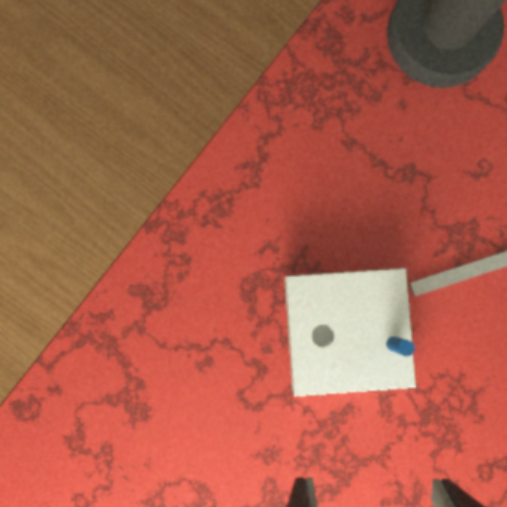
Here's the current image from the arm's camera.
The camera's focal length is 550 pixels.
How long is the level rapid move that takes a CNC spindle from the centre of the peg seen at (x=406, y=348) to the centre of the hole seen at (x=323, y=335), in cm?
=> 5.3
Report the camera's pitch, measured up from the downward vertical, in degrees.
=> 5
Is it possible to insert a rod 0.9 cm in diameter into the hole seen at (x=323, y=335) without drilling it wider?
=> yep
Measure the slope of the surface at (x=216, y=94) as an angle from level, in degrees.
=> 0
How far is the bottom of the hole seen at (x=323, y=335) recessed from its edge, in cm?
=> 1.0
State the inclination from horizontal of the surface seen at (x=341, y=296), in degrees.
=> 0
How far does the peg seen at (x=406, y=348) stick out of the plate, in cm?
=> 3.5
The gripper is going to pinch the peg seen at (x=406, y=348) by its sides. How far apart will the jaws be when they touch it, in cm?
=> 1.1
